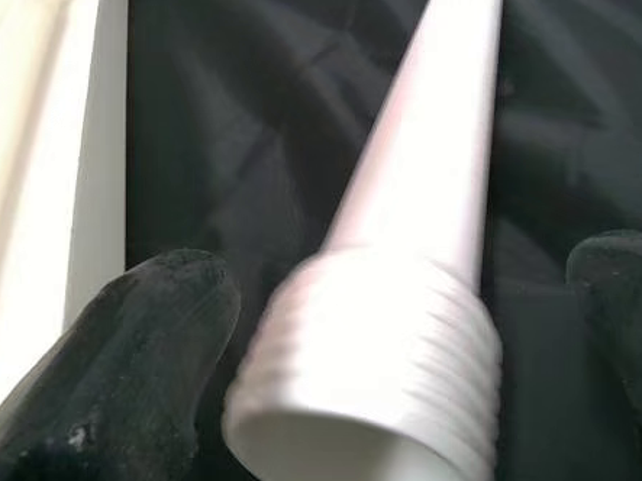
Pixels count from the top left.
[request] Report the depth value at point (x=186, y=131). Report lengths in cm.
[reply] 25.8
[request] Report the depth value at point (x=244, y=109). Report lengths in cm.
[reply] 26.6
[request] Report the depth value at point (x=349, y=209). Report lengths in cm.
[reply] 14.6
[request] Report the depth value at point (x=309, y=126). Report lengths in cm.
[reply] 24.3
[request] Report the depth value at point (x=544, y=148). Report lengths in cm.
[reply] 19.1
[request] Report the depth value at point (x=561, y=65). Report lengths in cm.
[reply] 22.8
